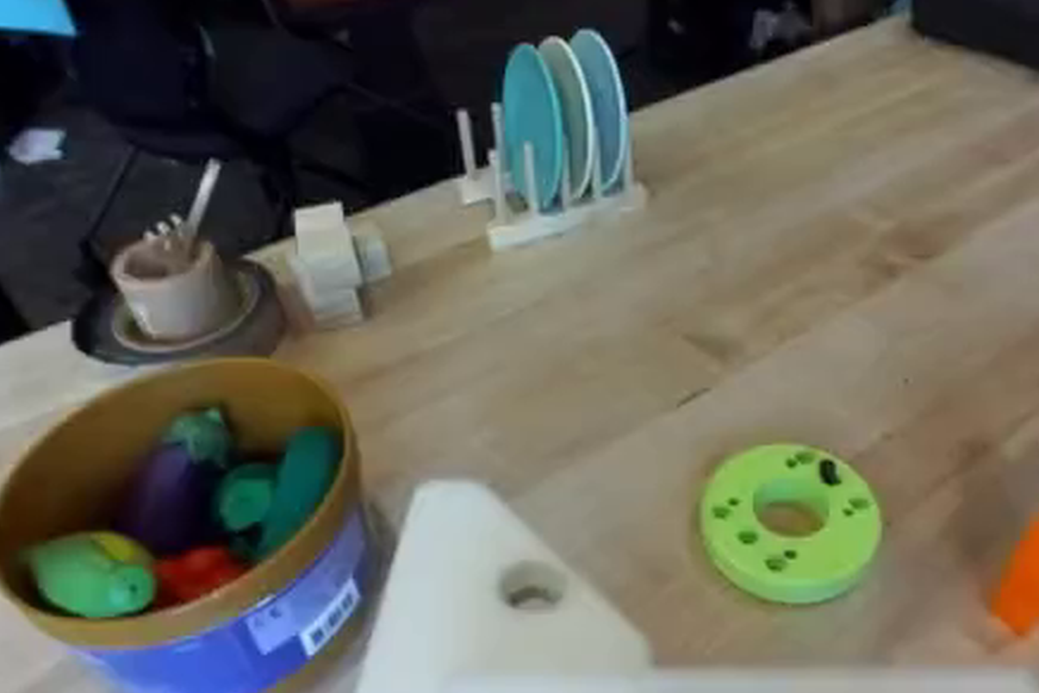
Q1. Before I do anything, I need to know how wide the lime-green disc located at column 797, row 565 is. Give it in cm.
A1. 8.7 cm.

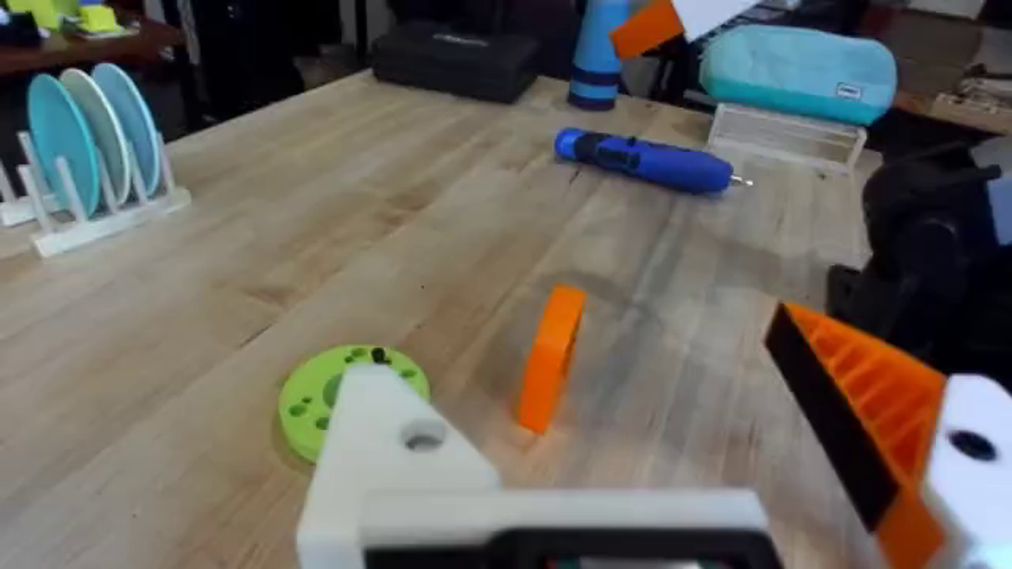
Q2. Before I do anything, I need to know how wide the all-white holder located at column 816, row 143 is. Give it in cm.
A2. 5.6 cm.

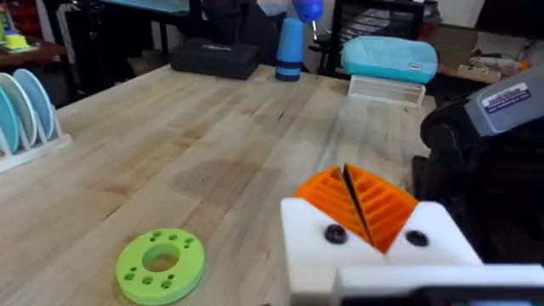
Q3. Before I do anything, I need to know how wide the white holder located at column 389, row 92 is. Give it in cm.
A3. 5.6 cm.

